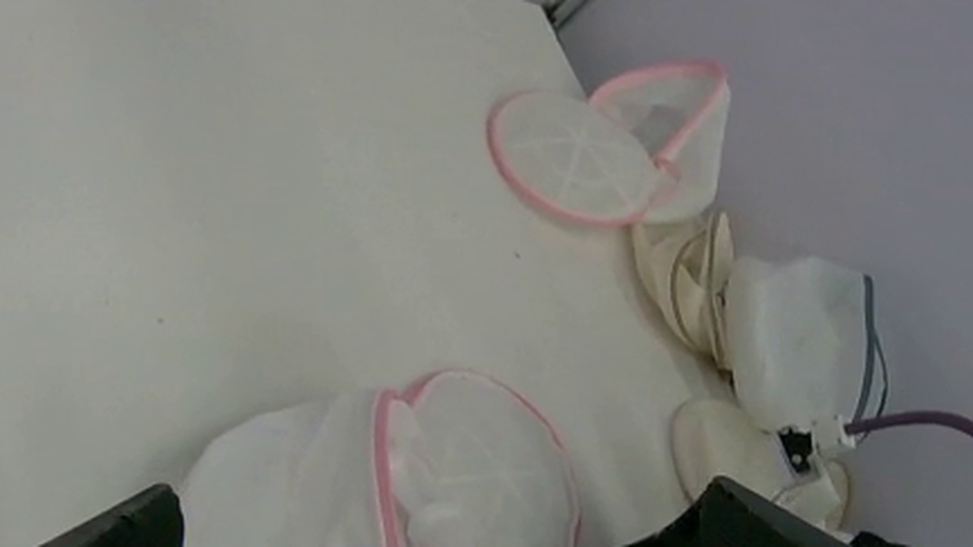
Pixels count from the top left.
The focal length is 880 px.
Counting only the direction the gripper points, the laundry bag near (364,523) is ahead of the jaw tips by 12 cm.
To reach the laundry bag near (364,523), the hand has to go left.
